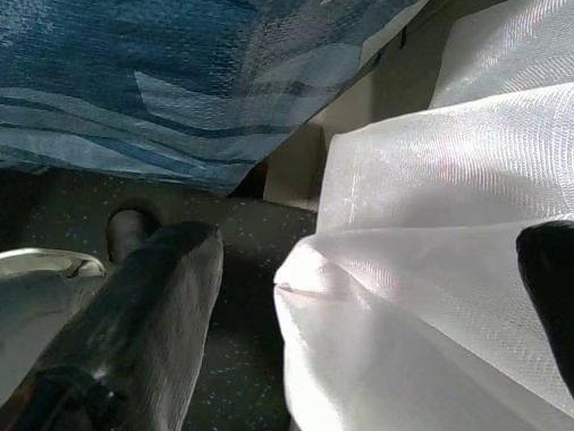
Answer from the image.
**Question:** the camera and the spot at column 157, row 346 less than 4 centimetres apart?
A) No B) Yes
**Answer:** A

**Question:** the camera and the spot at column 144, row 67 less than 30 centimetres apart?
A) Yes B) No
**Answer:** A

**Question:** the camera and the spot at column 166, row 390 less than 4 centimetres apart?
A) No B) Yes
**Answer:** A

**Question:** the camera and the spot at column 0, row 143 less than 70 centimetres apart?
A) Yes B) No
**Answer:** A

**Question:** the camera and the spot at column 102, row 216 less than 100 centimetres apart?
A) No B) Yes
**Answer:** B

**Question:** the camera and the spot at column 555, row 309 less than 20 centimetres apart?
A) No B) Yes
**Answer:** B

